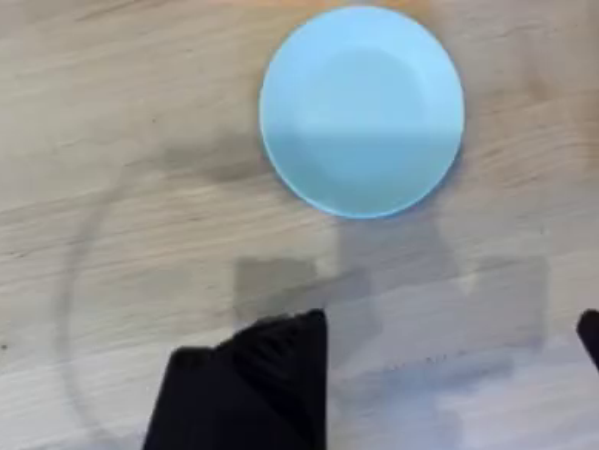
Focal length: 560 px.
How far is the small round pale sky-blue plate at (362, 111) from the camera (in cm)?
31.1
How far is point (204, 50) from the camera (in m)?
0.311
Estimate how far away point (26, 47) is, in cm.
30.5
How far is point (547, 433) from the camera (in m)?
0.355
